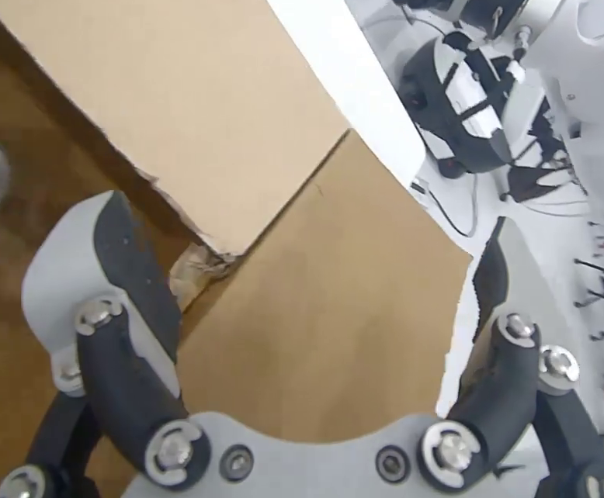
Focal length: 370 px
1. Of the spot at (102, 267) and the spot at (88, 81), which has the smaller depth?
spot at (102, 267)
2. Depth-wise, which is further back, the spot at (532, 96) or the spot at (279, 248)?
spot at (532, 96)
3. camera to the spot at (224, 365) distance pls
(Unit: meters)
0.144
